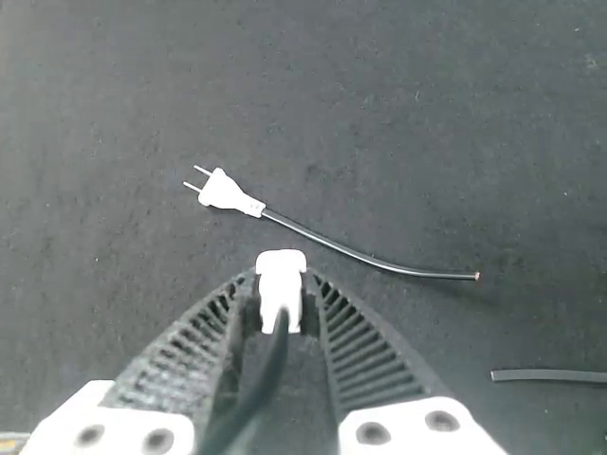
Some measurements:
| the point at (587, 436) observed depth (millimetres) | 191 |
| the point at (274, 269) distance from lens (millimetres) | 129 |
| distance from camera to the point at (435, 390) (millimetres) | 84 |
